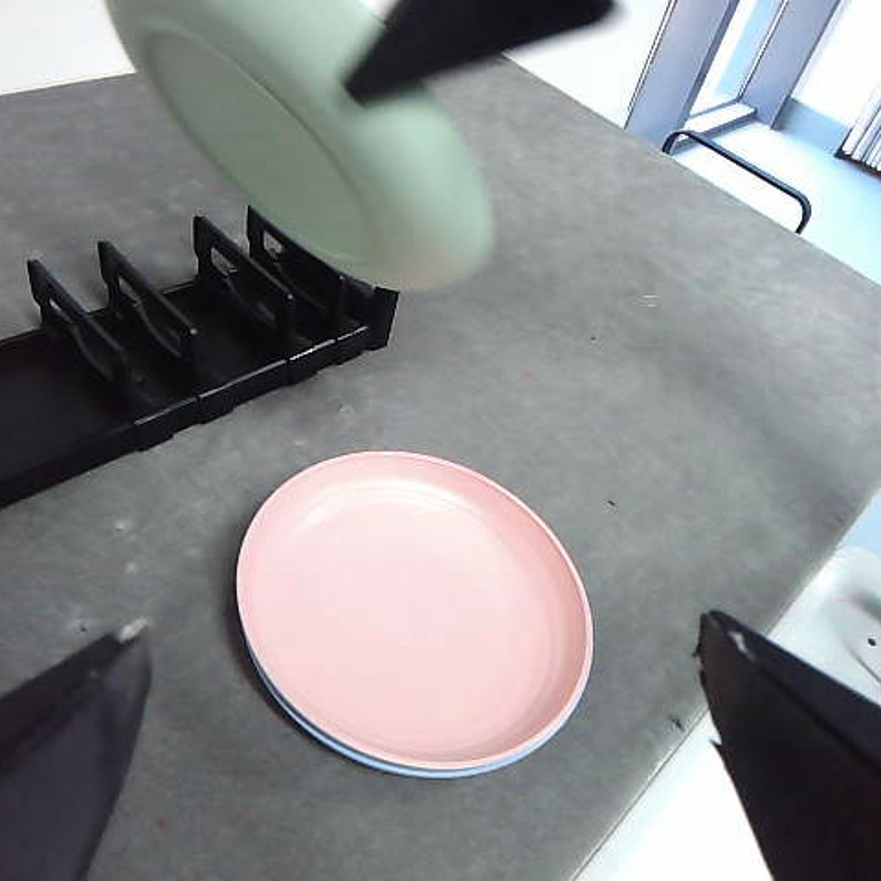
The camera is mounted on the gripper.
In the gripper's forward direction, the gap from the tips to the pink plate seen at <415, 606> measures 0.32 m.
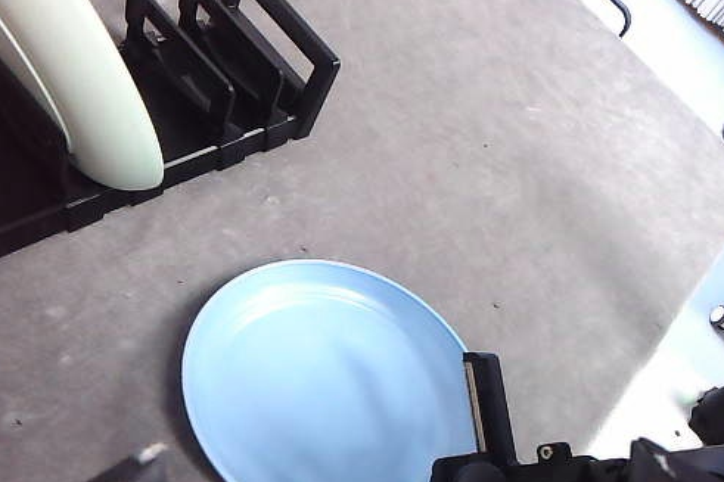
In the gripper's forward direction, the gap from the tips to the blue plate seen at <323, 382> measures 0.29 m.
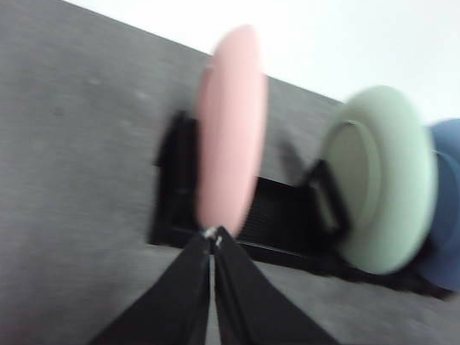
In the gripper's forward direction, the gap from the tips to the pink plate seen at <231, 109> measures 0.16 m.
